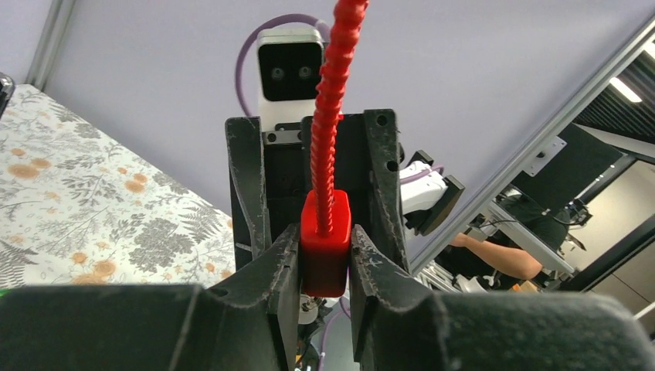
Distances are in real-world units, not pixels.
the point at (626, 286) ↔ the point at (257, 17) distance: 214.5 inches
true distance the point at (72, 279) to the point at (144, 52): 21.0 inches
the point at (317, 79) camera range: 9.0 inches
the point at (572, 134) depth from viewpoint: 33.2 inches
